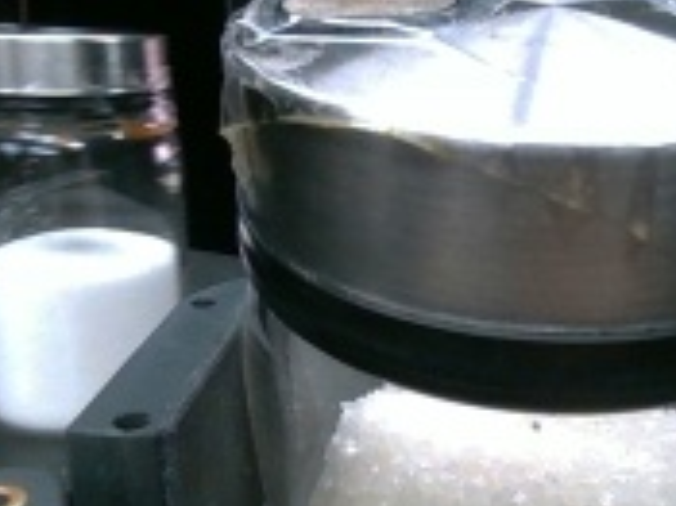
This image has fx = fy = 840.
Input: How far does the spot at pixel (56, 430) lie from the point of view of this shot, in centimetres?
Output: 25.2 cm
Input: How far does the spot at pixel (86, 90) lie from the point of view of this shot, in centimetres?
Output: 23.4 cm
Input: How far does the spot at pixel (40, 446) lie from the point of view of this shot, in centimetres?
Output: 24.9 cm
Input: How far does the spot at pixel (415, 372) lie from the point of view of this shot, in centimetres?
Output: 6.2 cm
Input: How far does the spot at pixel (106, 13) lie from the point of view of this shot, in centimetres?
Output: 148.9 cm
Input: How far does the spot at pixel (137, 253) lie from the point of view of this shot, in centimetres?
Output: 24.3 cm
